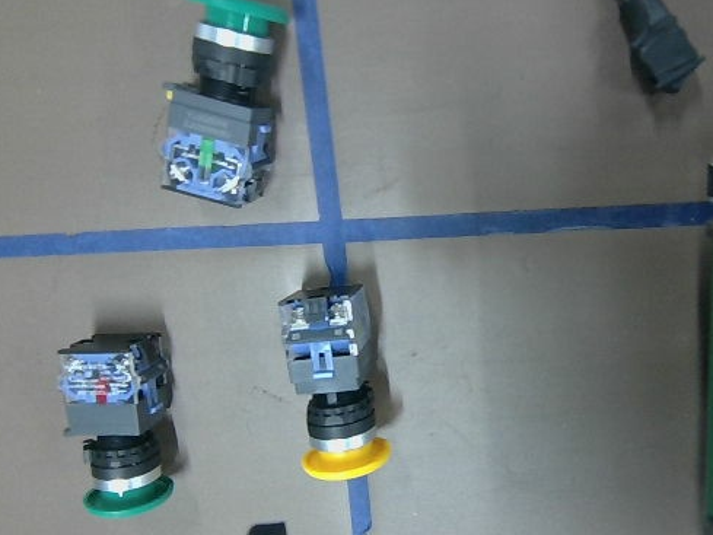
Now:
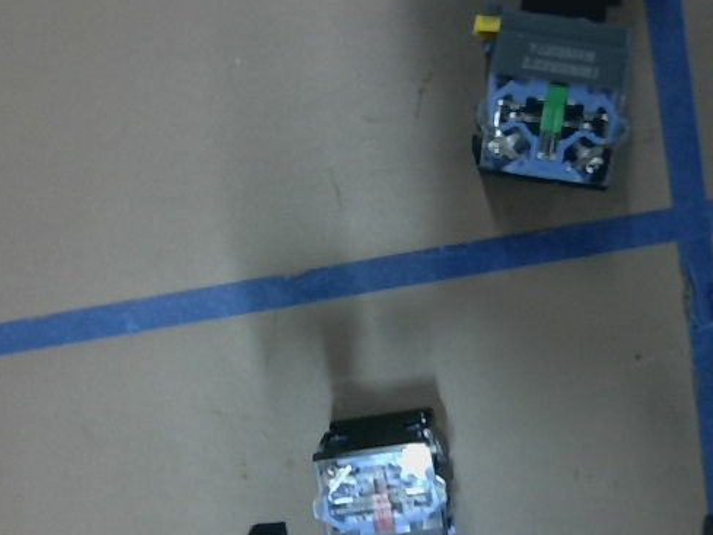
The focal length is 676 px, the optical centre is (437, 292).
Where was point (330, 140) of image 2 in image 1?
[96, 149]
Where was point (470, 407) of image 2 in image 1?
[185, 336]
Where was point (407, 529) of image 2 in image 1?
[115, 403]
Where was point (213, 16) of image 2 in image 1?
[23, 60]
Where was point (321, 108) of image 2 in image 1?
[91, 128]
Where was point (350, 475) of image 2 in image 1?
[81, 365]
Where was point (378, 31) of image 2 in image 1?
[128, 81]
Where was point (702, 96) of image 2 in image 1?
[338, 150]
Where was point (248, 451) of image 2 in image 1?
[42, 346]
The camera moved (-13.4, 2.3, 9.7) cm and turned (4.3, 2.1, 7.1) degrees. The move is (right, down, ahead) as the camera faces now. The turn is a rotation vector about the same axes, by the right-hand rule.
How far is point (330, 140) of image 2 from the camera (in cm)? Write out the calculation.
In image 1: (96, 149)
Lens distortion: small
With the camera's turn undone = (96, 149) rotated by (-4.3, -2.1, -7.1) degrees = (56, 244)
Parallax in x = 56 - 330 = -274 px
Pixels from centre = 56 - 437 = -381 px
Depth = (focal length * move right - pixels from centre * move ahead) / parallax = (676 * (-13.4) - (-381) * 9.7) / (-274) = (-9058.4 - (-3695.7)) / (-274) = -5362.7 / (-274) = 19.6 cm
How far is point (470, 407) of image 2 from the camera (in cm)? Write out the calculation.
In image 1: (185, 336)
Lens distortion: small
With the camera's turn undone = (185, 336) rotated by (-4.3, -2.1, -7.1) degrees = (165, 421)
Parallax in x = 165 - 470 = -305 px
Pixels from centre = 165 - 437 = -272 px
Depth = (focal length * move right - pixels from centre * move ahead) / parallax = (676 * (-13.4) - (-272) * 9.7) / (-305) = (-9058.4 - (-2638.4)) / (-305) = -6420 / (-305) = 21.0 cm
